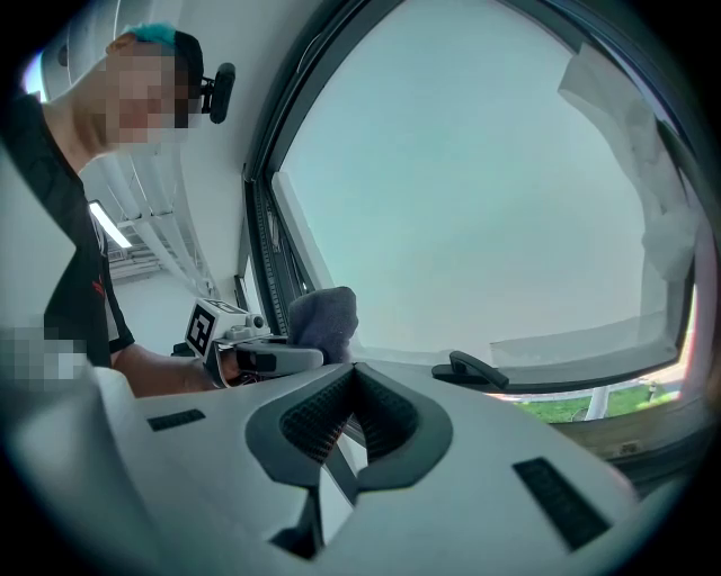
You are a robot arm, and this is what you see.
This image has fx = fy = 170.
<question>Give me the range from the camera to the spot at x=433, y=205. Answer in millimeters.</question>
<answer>255 mm from the camera.</answer>
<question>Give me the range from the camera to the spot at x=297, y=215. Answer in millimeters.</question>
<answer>522 mm from the camera.</answer>
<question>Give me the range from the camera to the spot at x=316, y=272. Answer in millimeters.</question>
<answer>540 mm from the camera.</answer>
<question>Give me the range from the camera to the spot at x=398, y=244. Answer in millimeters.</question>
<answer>327 mm from the camera.</answer>
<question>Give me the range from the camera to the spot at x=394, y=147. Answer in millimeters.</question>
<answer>261 mm from the camera.</answer>
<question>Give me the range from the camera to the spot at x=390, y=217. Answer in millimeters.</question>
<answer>320 mm from the camera.</answer>
